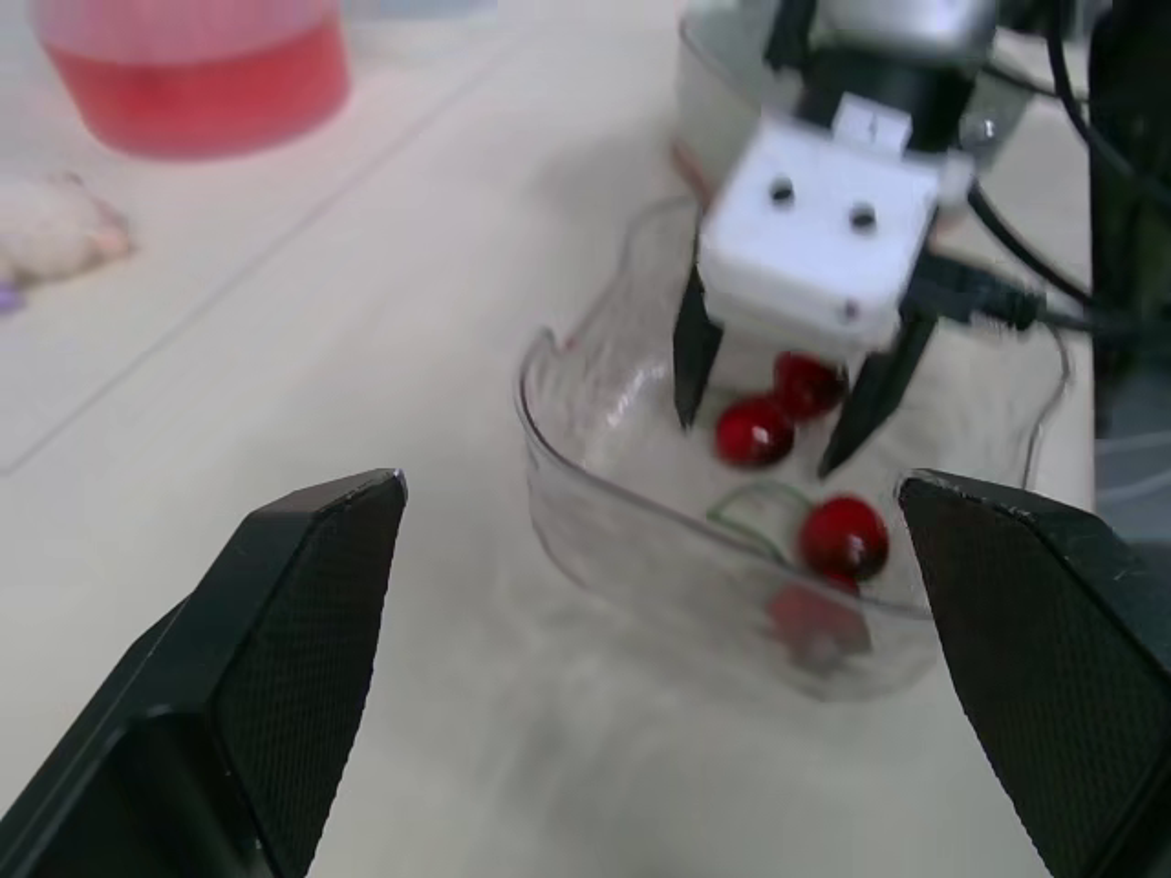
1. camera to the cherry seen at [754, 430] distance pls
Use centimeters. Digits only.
26.7
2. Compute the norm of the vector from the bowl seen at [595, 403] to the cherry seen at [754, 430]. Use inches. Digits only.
2.7
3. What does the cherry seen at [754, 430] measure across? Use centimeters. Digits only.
2.9
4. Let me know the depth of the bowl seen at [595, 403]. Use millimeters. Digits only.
299
